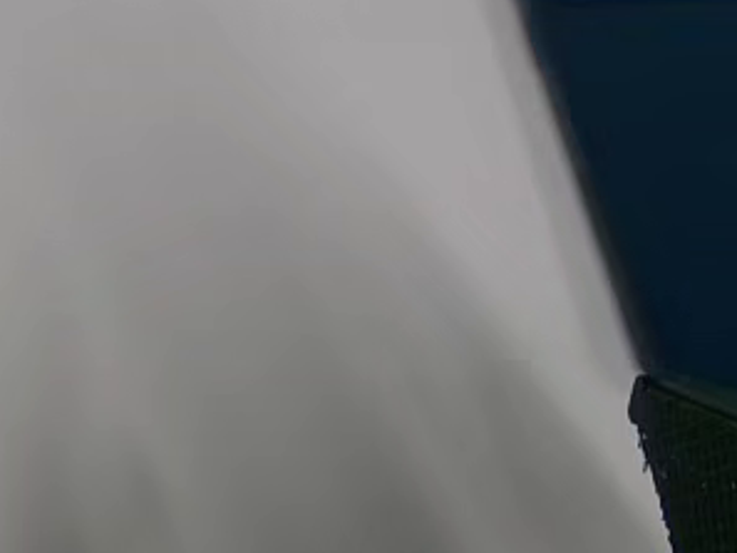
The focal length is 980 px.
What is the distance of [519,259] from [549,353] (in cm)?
2.3

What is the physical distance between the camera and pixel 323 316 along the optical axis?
191mm

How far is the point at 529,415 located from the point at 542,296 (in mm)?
28

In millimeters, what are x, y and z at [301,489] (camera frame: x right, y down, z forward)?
(-12, 37, 169)

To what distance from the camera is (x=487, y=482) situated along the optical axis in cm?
17.2

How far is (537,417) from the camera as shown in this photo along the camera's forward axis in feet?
0.59

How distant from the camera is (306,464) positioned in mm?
172

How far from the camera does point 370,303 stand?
0.19 meters

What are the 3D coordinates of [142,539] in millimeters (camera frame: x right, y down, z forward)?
(-38, 45, 160)

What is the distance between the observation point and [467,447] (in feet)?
0.58

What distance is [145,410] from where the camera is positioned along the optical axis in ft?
0.57

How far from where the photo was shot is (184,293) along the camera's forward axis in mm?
191

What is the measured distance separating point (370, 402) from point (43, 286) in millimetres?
69

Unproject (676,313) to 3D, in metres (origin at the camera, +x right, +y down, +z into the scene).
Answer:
(0.058, 0.007, 0.197)

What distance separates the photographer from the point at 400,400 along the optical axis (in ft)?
0.59

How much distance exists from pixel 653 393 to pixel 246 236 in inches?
4.48
